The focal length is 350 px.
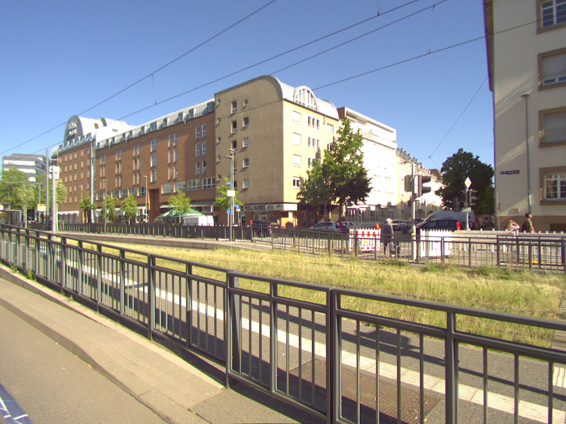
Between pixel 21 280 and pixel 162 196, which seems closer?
pixel 21 280

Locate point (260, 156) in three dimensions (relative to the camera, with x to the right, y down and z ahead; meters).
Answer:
(-2.91, -6.93, 45.37)

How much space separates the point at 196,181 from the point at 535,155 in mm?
45026

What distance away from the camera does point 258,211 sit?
45718 mm

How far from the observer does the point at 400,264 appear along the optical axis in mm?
11306

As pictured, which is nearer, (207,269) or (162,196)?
(207,269)

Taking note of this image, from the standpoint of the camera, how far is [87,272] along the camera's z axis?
7766 mm

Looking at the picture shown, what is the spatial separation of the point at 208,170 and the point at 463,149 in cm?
3949

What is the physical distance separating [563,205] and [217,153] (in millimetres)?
40703

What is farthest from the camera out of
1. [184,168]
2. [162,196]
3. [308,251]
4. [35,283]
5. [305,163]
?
[162,196]

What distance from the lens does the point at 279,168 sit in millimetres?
43221

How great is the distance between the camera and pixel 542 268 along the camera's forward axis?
10.7 metres

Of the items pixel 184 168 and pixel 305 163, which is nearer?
pixel 305 163

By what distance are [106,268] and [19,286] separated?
1707 mm

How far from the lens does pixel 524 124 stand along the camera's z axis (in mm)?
20705

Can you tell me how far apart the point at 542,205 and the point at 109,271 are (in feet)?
72.6

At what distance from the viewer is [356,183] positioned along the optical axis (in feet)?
143

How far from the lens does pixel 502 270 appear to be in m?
9.35

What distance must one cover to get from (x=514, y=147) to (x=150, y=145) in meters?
58.5

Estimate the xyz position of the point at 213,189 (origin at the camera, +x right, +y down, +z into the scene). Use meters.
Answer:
(-10.48, -3.25, 52.73)

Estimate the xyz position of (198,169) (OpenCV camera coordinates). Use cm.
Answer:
(-1338, -651, 5521)

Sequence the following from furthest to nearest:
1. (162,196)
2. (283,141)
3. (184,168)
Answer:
(162,196), (184,168), (283,141)

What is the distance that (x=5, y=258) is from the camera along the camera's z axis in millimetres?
8265
